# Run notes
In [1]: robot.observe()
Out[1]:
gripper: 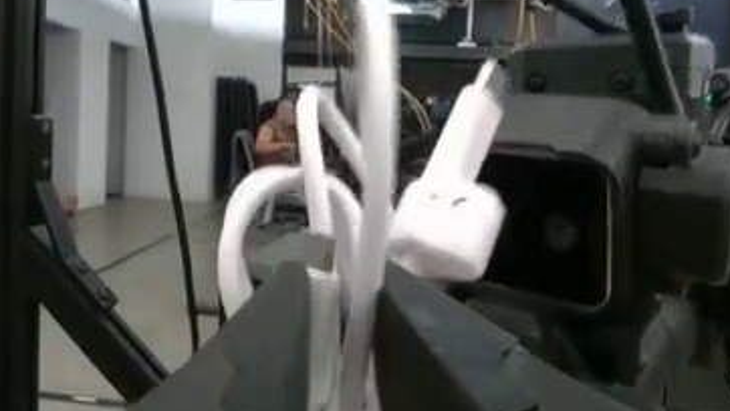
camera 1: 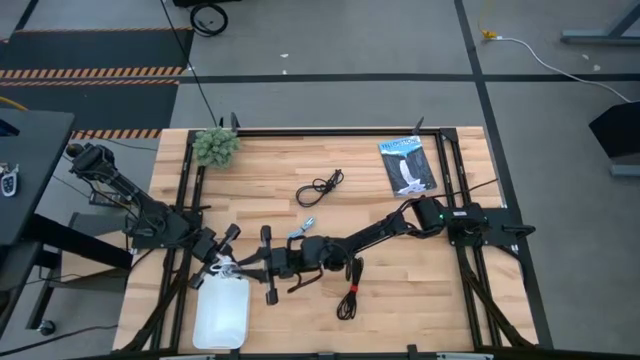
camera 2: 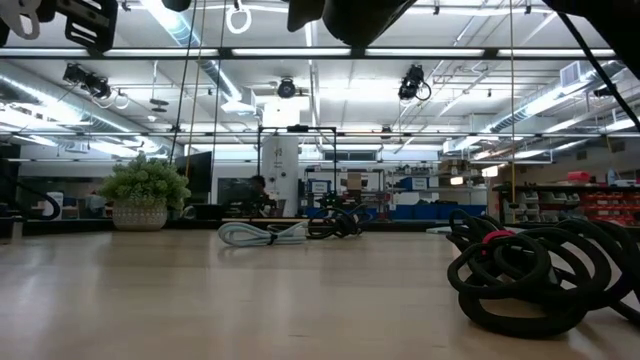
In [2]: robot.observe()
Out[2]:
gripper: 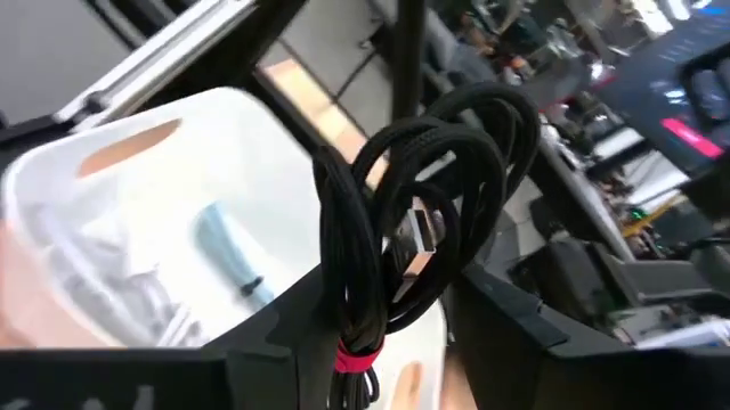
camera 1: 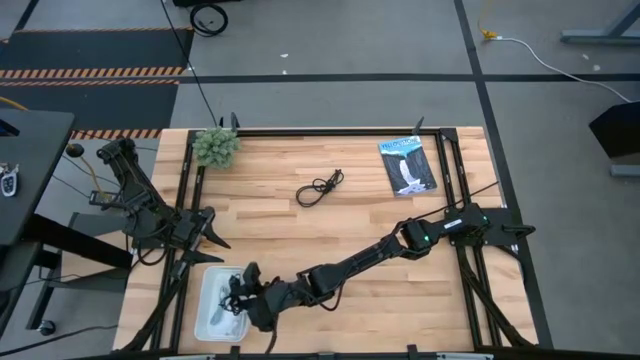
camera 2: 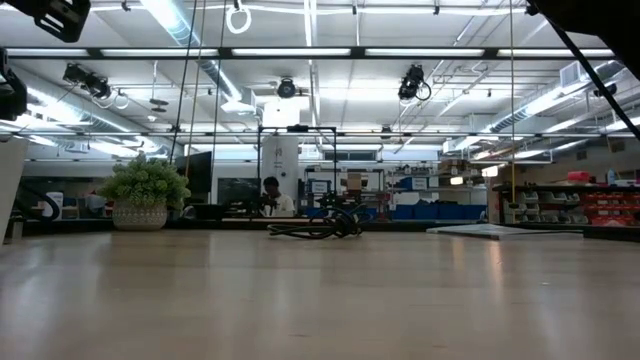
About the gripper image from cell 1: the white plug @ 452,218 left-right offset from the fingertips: 22 mm right
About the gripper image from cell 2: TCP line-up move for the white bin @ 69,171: 124 mm left, 19 mm up
